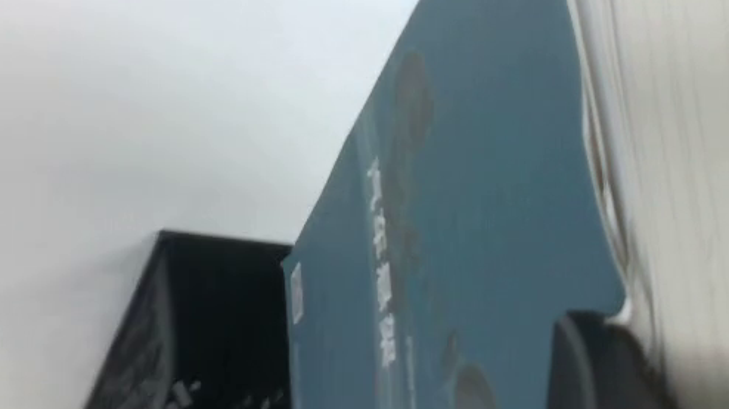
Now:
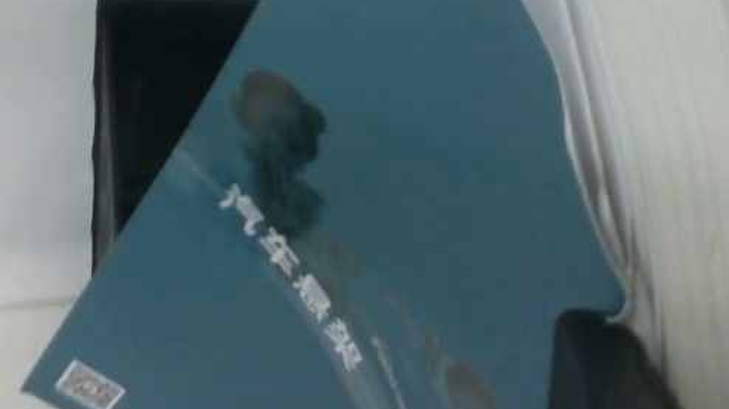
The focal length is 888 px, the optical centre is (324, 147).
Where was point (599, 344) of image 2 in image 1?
on the gripper
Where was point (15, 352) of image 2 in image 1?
out of view
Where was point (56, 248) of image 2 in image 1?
out of view
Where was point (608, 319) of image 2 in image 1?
on the gripper
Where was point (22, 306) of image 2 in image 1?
out of view
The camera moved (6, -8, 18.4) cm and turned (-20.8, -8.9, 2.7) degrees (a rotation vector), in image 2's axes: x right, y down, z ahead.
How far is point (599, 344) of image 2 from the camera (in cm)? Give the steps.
Same point in image 1: it moves with the camera, so can't triangulate
Depth by eye ≈ 9.9 cm
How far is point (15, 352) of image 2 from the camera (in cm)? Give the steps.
Same point in image 1: out of view, so can't triangulate
Depth by eye ≈ 53.2 cm
